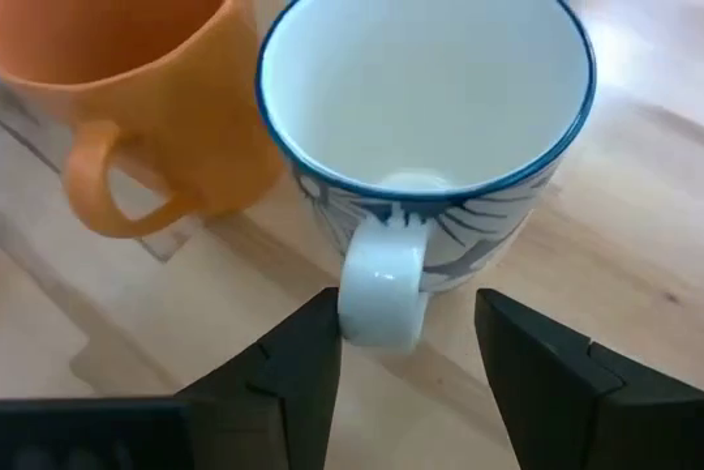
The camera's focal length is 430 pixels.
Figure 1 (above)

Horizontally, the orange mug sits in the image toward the left.
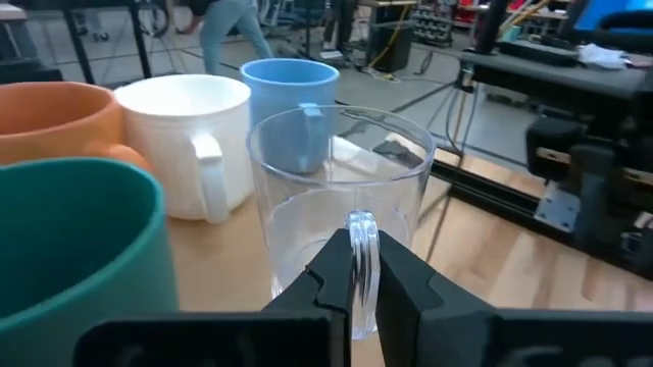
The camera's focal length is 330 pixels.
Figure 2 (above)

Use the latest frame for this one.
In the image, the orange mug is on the left.
